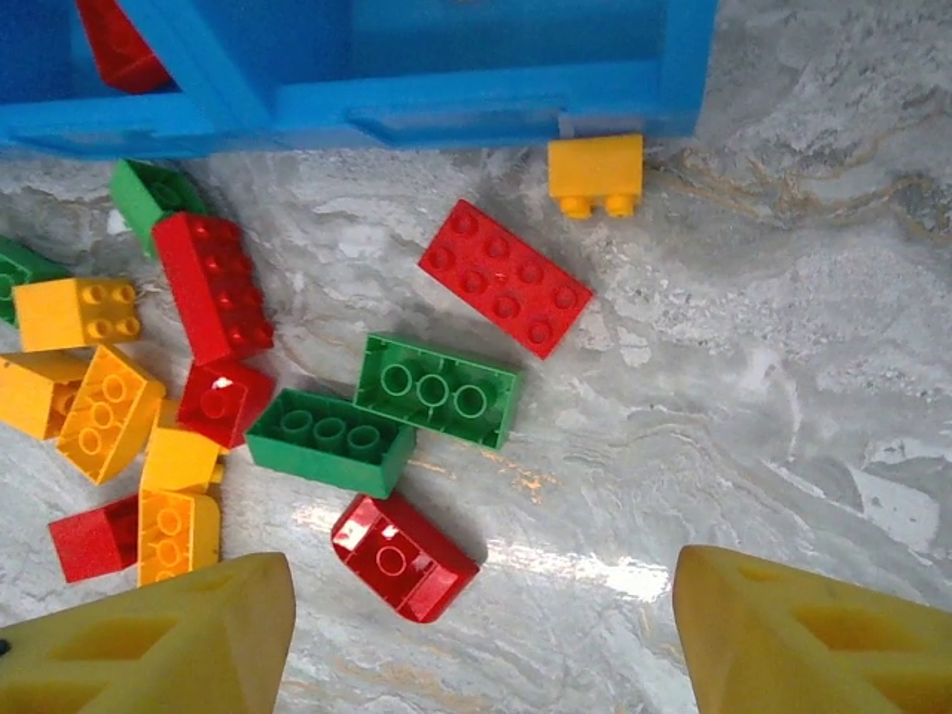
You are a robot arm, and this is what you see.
If the yellow brick @ (595, 174) and the rounded red brick @ (397, 558) got mixed up and traded places, where would the yellow brick @ (595, 174) sit relative to the rounded red brick @ (397, 558) afterward, right or left?
Options: left | right
=> left
After the rounded red brick @ (397, 558) and the yellow brick @ (595, 174) trade places, the yellow brick @ (595, 174) ends up on which side of where it started in the image, right or left?
Options: right | left
=> left
If a level laser beam moves downward across the image from its top, which of the yellow brick @ (595, 174) or the rounded red brick @ (397, 558) does it cross first?
Options: the rounded red brick | the yellow brick
=> the yellow brick
